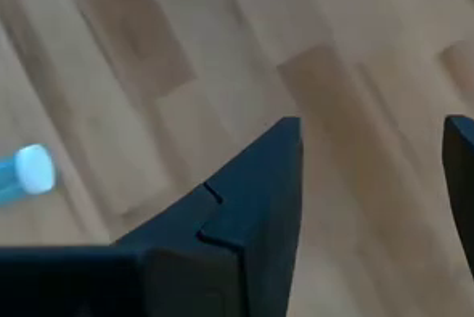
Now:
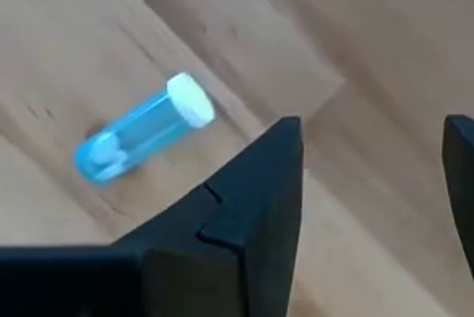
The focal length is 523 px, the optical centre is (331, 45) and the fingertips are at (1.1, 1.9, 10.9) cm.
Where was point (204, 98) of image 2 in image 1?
[50, 168]
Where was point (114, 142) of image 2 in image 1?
out of view
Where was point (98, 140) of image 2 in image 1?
out of view
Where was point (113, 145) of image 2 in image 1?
out of view
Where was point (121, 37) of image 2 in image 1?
out of view
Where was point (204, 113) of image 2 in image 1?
[44, 182]
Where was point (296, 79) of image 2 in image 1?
[129, 171]
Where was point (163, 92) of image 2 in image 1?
[14, 157]
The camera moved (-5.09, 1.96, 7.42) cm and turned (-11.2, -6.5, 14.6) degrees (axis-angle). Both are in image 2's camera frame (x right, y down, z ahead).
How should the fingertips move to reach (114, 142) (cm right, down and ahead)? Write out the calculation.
In image 1: out of view, so can't triangulate
Depth by eye ≈ 24.0 cm
Right of the camera = (x - centre x) · depth / focal length = (114 - 331) · 24.0 / 523 = -10.0 cm
Down from the camera = (y - centre y) · depth / focal length = (142 - 45) · 24.0 / 523 = 4.5 cm
From the fingertips = (right, down, depth) - fingertips = (-10.0, 4.5, 24.0) - (1.1, 1.9, 10.9) = (-11.1, 2.6, 13.1) cm
Would the fingertips close on that exact spot? no
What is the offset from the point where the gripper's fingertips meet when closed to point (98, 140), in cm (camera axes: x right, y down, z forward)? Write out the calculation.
In image 1: out of view, so can't triangulate
Depth by eye ≈ 24.1 cm
Right of the camera = (x - centre x) · depth / focal length = (98 - 331) · 24.1 / 523 = -10.7 cm
Down from the camera = (y - centre y) · depth / focal length = (140 - 45) · 24.1 / 523 = 4.4 cm
From the fingertips = (right, down, depth) - fingertips = (-10.7, 4.4, 24.1) - (1.1, 1.9, 10.9) = (-11.8, 2.5, 13.2) cm
Would the fingertips close on that exact spot? no
